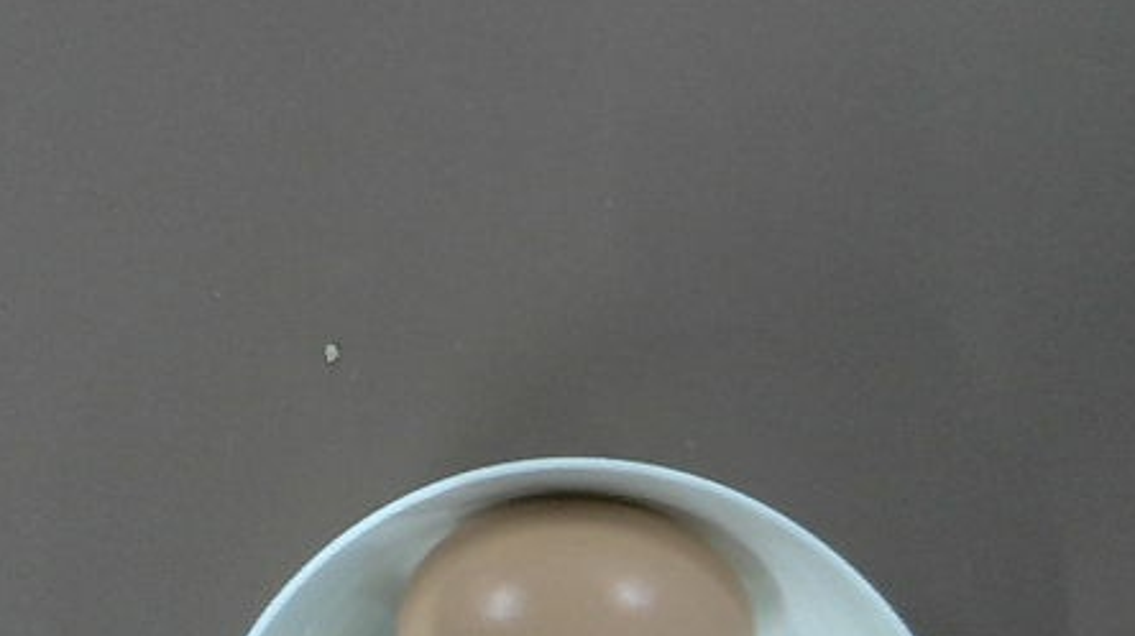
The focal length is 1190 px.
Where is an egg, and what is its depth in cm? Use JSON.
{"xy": [573, 624], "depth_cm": 19.1}
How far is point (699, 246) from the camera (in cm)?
23.3
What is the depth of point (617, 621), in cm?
19.0
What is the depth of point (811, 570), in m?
0.194
